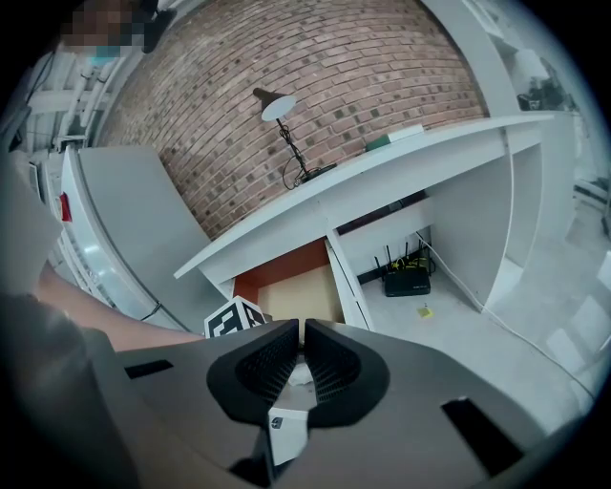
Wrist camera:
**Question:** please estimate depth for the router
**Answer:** It's 0.692 m away.

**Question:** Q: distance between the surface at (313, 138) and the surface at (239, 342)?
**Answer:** ~0.778 m

